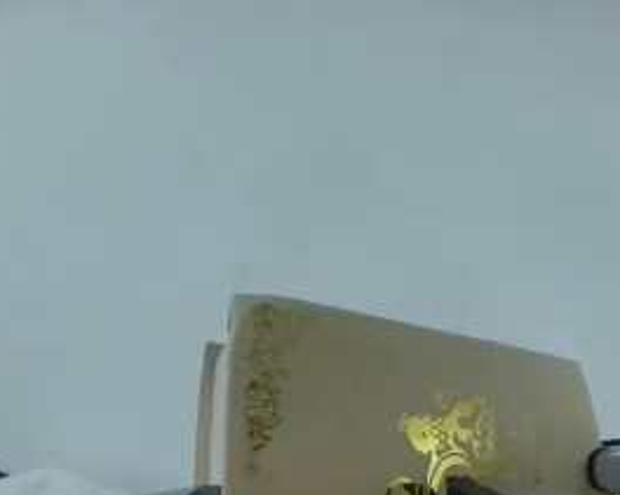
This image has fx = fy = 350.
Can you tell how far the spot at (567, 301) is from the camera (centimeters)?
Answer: Around 56.7 cm.
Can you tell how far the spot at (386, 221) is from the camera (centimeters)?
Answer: Around 63.6 cm.
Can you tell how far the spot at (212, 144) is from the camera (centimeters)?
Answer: Around 71.0 cm.
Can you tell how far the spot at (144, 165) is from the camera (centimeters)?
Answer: Around 71.5 cm.
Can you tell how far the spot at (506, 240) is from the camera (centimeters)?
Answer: Around 60.7 cm.
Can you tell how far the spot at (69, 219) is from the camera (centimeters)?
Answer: Around 70.5 cm.
